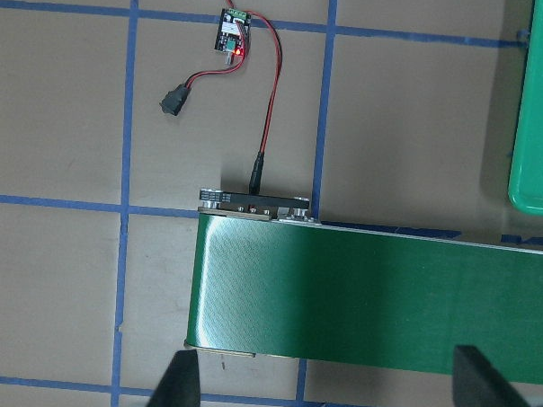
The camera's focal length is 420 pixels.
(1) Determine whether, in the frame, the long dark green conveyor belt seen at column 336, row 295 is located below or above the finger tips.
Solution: Above.
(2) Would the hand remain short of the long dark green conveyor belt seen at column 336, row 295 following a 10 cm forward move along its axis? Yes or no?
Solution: Yes.
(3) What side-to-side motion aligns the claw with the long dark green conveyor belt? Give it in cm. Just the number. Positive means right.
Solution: 3.6
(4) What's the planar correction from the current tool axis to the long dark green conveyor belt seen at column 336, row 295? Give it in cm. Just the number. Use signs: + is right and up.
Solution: [3.6, -7.3]
